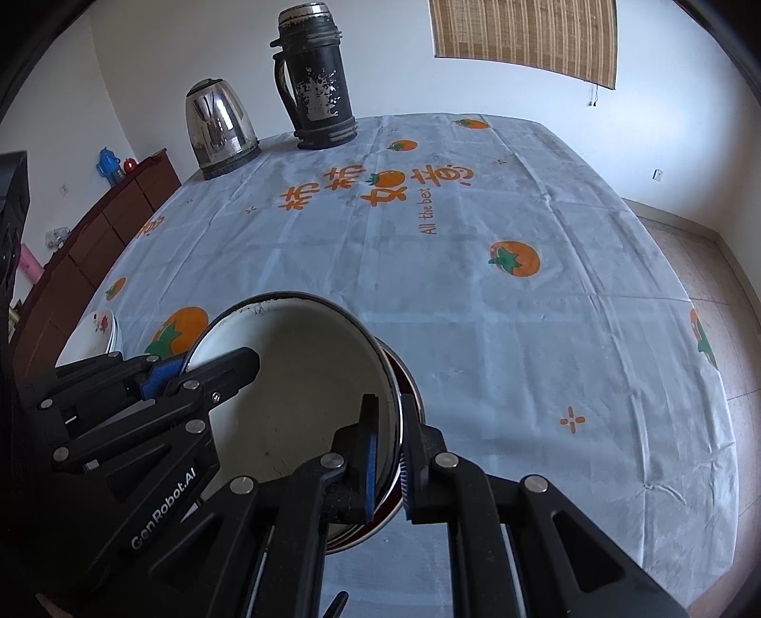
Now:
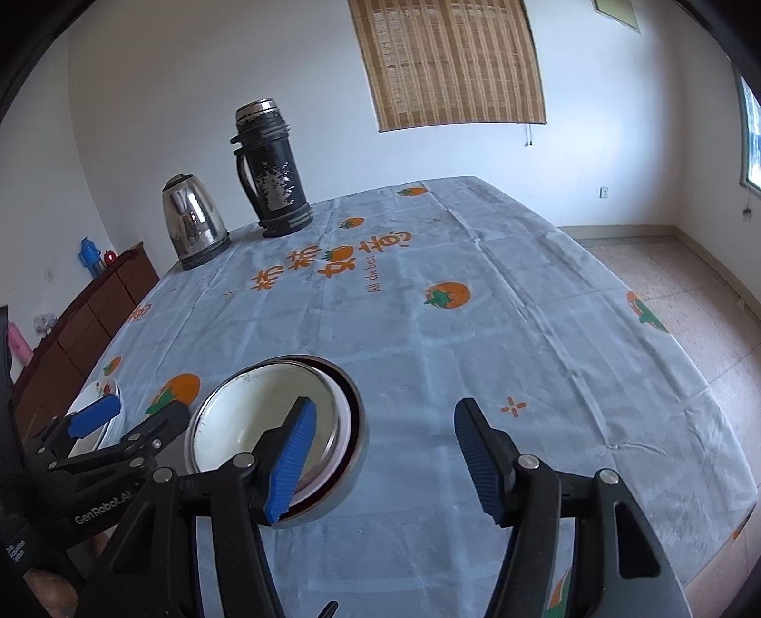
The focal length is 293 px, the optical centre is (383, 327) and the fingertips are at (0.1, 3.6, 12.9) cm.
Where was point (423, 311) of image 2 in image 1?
[486, 273]
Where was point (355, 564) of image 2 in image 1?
[376, 574]
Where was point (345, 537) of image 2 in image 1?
[369, 545]
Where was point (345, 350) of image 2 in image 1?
[389, 306]
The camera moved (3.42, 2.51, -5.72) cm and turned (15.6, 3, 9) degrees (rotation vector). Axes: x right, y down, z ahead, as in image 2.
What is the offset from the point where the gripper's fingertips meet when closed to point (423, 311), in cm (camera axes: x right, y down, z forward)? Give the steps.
Same point in image 1: (486, 273)
Lens distortion: too large to triangulate
Depth by eye ~ 32.5 cm
Right of the camera = (x - centre x) * depth / focal length = (423 - 383) * 32.5 / 293 = 4.4 cm
Down from the camera = (y - centre y) * depth / focal length = (311 - 327) * 32.5 / 293 = -1.8 cm
From the fingertips = (right, down, depth) - fingertips = (4.4, -1.8, 32.5) - (0.1, 3.6, 12.9) = (4.3, -5.4, 19.6) cm
Between the fingers? no
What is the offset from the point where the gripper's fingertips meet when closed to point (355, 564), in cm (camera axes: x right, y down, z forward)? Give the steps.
Same point in image 1: (376, 574)
Lens distortion: too large to triangulate
Depth by eye ~ 14.3 cm
Right of the camera ~ -1.9 cm
Down from the camera ~ 15.5 cm
From the fingertips = (right, down, depth) - fingertips = (-1.9, 15.5, 14.3) - (0.1, 3.6, 12.9) = (-2.0, 11.9, 1.4) cm
Between the fingers? no
